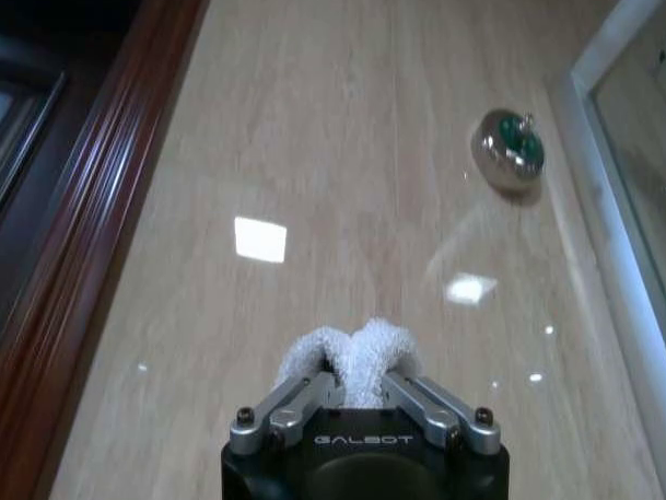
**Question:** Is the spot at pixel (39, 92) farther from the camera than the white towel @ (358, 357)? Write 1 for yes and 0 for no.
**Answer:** 1

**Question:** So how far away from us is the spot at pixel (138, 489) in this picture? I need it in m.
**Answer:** 0.259 m

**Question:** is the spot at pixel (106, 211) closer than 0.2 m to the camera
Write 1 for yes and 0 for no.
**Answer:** 0

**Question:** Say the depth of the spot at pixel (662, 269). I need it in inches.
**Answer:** 15.6 in

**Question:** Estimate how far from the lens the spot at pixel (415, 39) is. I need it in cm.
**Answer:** 53.8 cm

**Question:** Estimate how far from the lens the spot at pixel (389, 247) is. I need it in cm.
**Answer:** 38.2 cm

